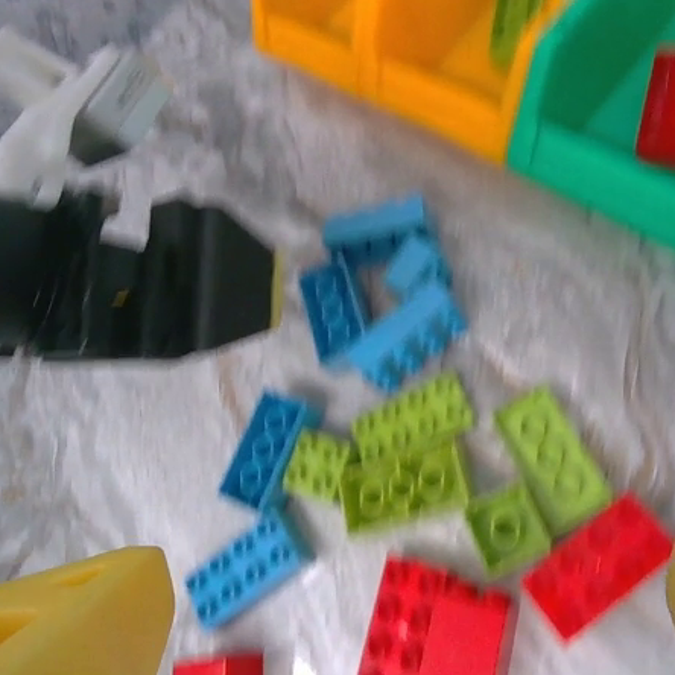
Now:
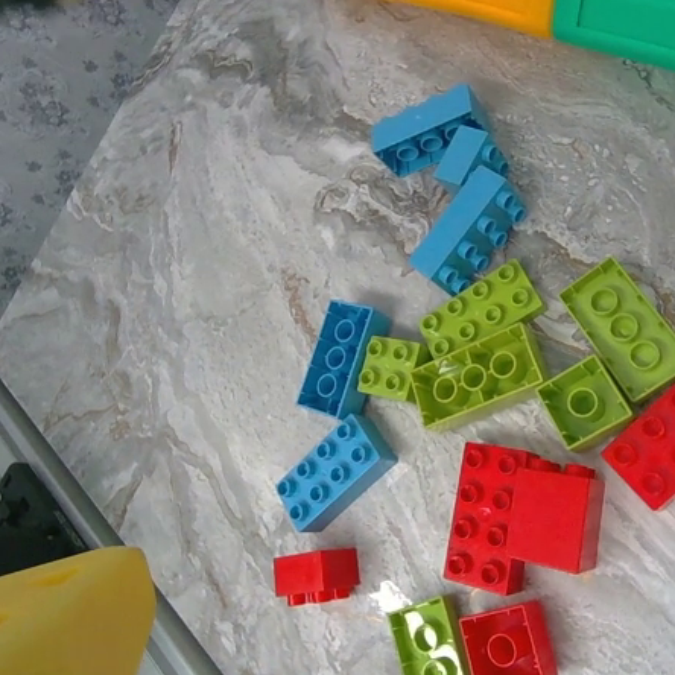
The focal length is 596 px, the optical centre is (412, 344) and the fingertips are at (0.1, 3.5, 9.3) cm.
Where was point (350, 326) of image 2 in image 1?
[281, 415]
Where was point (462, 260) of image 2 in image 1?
[399, 363]
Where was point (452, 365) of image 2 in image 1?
[380, 471]
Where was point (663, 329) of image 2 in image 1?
[585, 460]
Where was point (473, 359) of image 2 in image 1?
[402, 468]
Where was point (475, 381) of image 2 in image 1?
[402, 491]
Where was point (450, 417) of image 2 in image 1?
[374, 524]
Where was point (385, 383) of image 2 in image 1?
[311, 481]
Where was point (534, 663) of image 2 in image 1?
out of view
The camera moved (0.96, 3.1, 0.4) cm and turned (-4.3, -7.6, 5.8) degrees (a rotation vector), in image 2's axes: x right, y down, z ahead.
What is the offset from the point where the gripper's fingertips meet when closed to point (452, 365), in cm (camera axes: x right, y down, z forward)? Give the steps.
In image 1: (380, 471)
Lens distortion: small
With the camera's turn undone = (380, 471) rotated by (4.3, 7.6, -5.8) degrees = (470, 424)
Parallax in y = 424 - 365 = 59 px
Pixels from centre = 424 - 344 = 80 px
Depth = (focal length * move down - pixels from centre * move ahead) / parallax = (596 * 3.1 - 80 * 0.4) / 59 = (1847.6 - 32) / 59 = 1815.6 / 59 = 30.8 cm
Right of the camera = (x - centre x) * depth / focal length = (452 - 412) * 30.8 / 596 = 2.1 cm
Down from the camera = (y - centre y) * depth / focal length = (365 - 344) * 30.8 / 596 = 1.1 cm
From the fingertips = (right, down, depth) - fingertips = (2.1, 1.1, 30.8) - (0.1, 3.5, 9.3) = (2.0, -2.4, 21.5) cm
Between the fingers? no
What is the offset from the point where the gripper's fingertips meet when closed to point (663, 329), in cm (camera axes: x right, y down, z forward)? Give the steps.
In image 1: (585, 460)
Lens distortion: small
With the camera's turn undone = (585, 460) rotated by (4.3, 7.6, -5.8) degrees = (681, 396)
Parallax in y = 396 - 329 = 67 px
Pixels from centre = 396 - 344 = 52 px
Depth = (focal length * move down - pixels from centre * move ahead) / parallax = (596 * 3.1 - 52 * 0.4) / 67 = (1847.6 - 20.8) / 67 = 1826.8 / 67 = 27.3 cm
Right of the camera = (x - centre x) * depth / focal length = (663 - 412) * 27.3 / 596 = 11.5 cm
Down from the camera = (y - centre y) * depth / focal length = (329 - 344) * 27.3 / 596 = -0.7 cm
From the fingertips = (right, down, depth) - fingertips = (11.5, -0.7, 27.3) - (0.1, 3.5, 9.3) = (11.4, -4.2, 18.0) cm
Between the fingers? no
